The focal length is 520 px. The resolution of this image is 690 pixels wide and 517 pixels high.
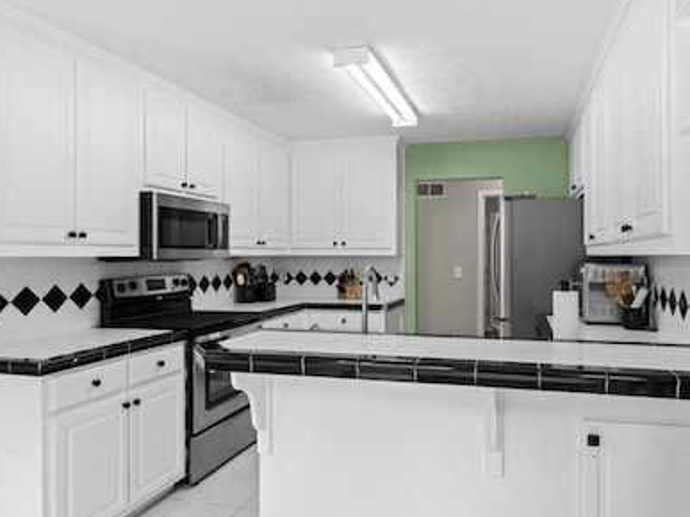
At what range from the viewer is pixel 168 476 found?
2.96m

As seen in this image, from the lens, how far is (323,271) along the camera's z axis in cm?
510

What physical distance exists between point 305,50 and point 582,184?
204cm

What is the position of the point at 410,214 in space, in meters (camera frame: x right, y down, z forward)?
(0.65, -0.42, 4.90)

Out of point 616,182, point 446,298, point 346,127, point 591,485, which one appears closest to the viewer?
point 591,485

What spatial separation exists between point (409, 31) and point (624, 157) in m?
1.14

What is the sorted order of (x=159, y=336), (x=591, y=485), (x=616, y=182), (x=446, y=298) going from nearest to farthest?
(x=591, y=485) → (x=616, y=182) → (x=159, y=336) → (x=446, y=298)

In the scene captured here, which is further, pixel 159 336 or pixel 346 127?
pixel 346 127

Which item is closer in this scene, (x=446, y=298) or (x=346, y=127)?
(x=346, y=127)

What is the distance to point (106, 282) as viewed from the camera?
333 centimetres

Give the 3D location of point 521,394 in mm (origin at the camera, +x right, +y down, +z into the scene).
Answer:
(543, 418, 1512)

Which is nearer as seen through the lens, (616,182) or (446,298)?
(616,182)

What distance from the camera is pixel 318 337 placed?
184 cm

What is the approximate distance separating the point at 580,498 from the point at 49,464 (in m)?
2.08

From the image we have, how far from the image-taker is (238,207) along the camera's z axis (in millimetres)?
4136

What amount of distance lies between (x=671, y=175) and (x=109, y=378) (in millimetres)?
2516

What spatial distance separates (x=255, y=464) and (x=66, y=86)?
2394 millimetres

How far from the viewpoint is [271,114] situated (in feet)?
13.2

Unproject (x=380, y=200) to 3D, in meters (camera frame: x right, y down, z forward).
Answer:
(0.33, -0.50, 4.52)

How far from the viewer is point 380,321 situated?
165 inches

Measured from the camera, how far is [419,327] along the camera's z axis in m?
5.01

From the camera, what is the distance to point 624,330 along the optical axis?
2691mm

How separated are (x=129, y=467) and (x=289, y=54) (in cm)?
223
